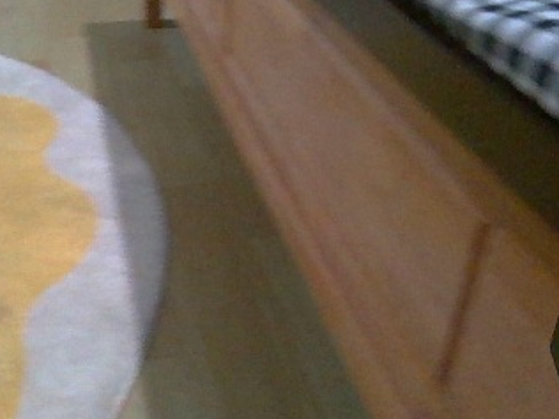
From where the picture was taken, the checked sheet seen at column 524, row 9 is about 30.8 centimetres away.
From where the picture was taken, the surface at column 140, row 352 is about 74.7 centimetres away.
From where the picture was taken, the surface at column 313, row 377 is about 75.2 centimetres away.
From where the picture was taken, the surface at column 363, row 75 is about 46.0 centimetres away.
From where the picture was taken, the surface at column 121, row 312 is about 78.5 centimetres away.
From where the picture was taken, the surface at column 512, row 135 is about 29.8 centimetres away.
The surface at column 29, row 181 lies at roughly 94.3 centimetres from the camera.
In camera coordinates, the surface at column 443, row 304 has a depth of 39.1 centimetres.
